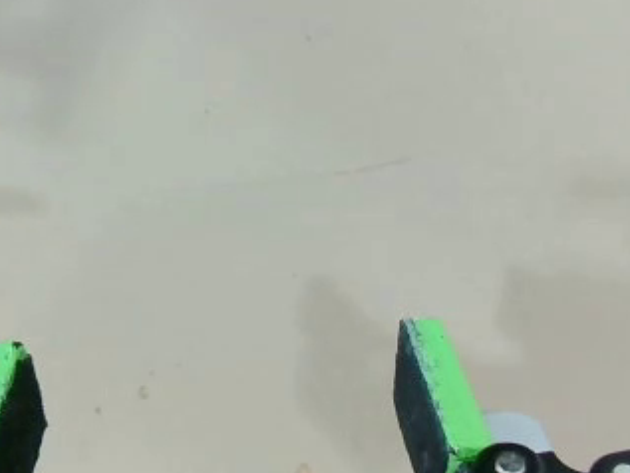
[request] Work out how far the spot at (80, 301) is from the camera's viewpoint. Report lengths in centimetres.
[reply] About 30.5 cm
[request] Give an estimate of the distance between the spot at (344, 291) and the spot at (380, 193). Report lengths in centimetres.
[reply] About 3.8 cm
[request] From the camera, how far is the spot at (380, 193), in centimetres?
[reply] About 26.5 cm
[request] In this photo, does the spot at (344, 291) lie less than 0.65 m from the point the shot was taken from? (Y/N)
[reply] Y
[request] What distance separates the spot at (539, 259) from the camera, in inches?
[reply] About 9.7 in
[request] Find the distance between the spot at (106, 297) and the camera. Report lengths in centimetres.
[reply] About 30.2 cm
